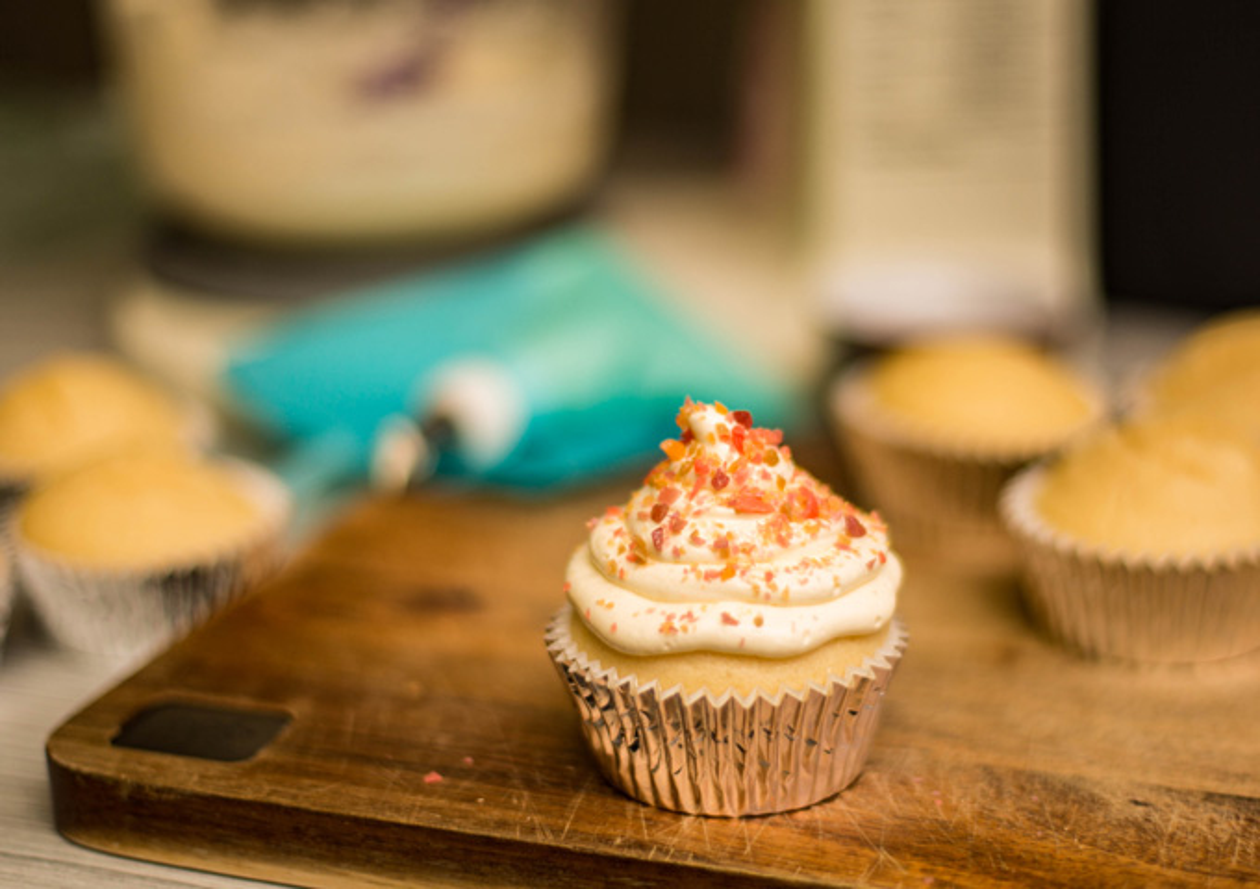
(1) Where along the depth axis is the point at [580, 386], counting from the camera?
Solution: Close to 58.4 cm.
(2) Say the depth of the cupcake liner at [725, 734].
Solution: I'd estimate 37.7 cm.
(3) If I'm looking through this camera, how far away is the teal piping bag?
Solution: Maybe 56.7 cm.
